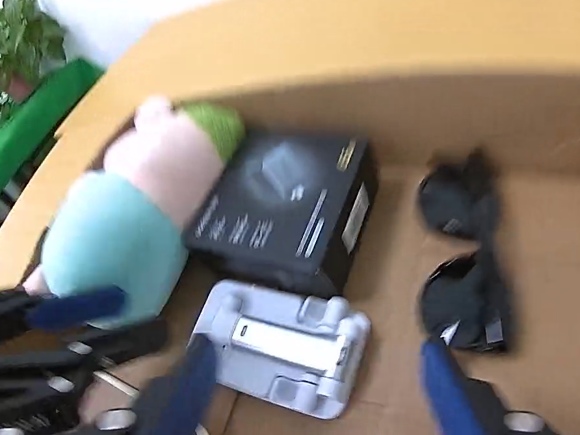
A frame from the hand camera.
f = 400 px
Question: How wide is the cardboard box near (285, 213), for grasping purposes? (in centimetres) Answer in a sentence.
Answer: To fit around the cardboard box near (285, 213), the fingers should spread 10.6 centimetres.

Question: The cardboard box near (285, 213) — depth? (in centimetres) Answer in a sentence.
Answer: The camera is separated from the cardboard box near (285, 213) by 24.2 centimetres.

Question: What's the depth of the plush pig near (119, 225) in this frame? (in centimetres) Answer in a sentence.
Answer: The z-distance from the camera to the plush pig near (119, 225) is 23.3 centimetres.

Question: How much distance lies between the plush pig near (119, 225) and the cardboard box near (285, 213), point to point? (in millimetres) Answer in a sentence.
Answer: The segment joining the plush pig near (119, 225) and the cardboard box near (285, 213) has a length of 107 millimetres.

